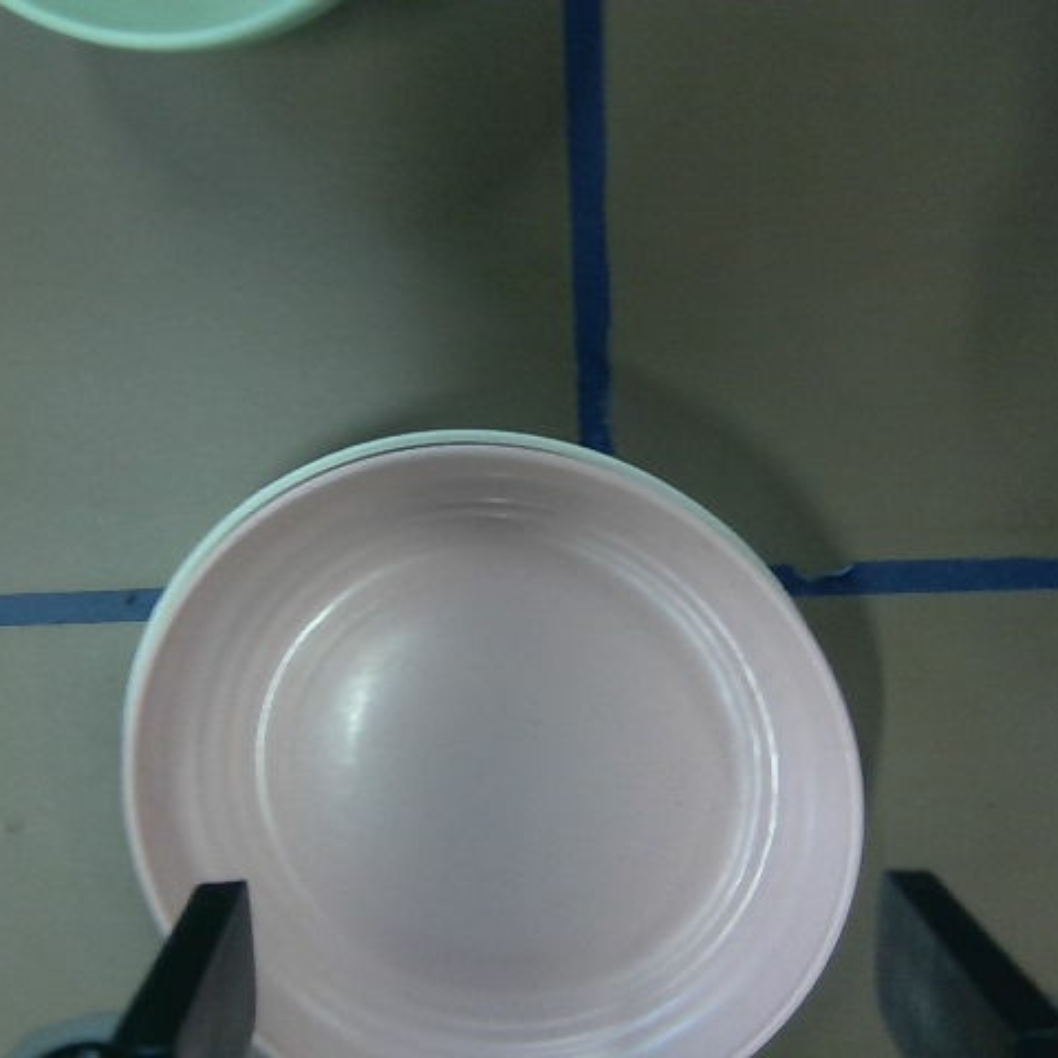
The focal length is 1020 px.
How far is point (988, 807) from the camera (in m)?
0.331
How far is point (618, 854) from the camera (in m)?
0.328
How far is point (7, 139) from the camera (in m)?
0.297
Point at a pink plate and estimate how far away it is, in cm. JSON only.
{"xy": [503, 726], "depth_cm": 32.6}
